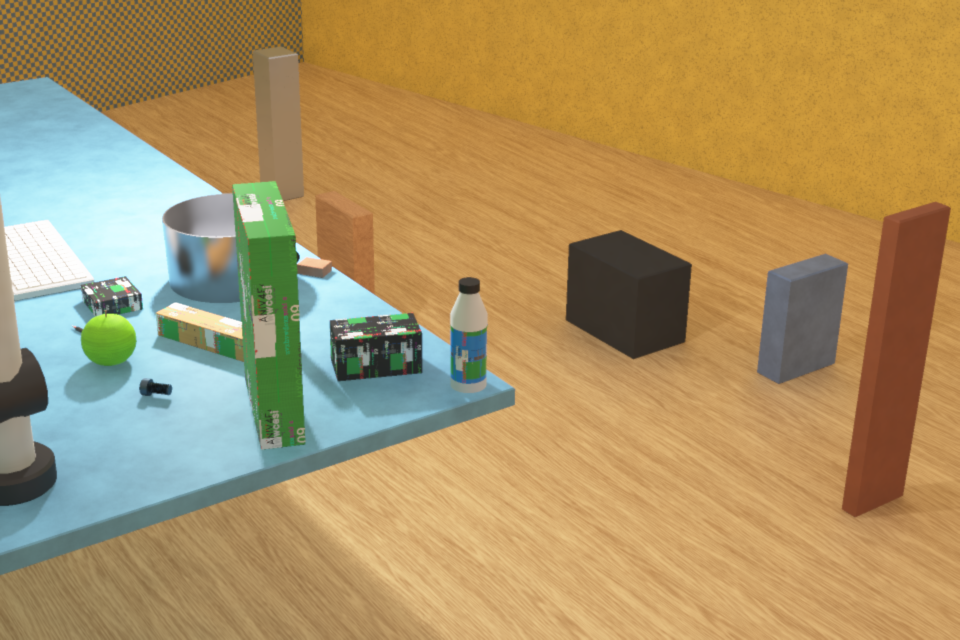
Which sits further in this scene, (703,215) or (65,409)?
(703,215)

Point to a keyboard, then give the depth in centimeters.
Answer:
(42, 262), 235.1 centimeters

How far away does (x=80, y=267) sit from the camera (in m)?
2.34

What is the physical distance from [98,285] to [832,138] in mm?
3218

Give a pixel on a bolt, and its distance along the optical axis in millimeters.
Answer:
(154, 387), 1957 millimeters

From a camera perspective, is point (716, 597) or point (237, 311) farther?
point (716, 597)

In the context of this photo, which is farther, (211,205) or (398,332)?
(211,205)

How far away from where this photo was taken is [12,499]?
170.5 cm

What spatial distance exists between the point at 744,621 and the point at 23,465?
1.58 metres

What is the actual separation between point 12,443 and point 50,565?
132.8 centimetres

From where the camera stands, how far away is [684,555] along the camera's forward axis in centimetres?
299.5

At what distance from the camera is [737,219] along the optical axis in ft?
15.75

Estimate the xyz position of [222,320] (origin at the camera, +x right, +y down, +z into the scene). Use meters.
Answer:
(-0.387, 0.001, 2.105)

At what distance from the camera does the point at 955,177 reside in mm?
4568

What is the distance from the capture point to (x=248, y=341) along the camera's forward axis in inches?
73.63

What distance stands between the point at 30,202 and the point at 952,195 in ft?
10.15

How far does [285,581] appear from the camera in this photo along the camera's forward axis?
9.492ft

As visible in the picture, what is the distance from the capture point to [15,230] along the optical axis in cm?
248.7

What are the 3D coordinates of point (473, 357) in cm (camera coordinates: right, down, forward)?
(-0.9, 5.3, 196.4)
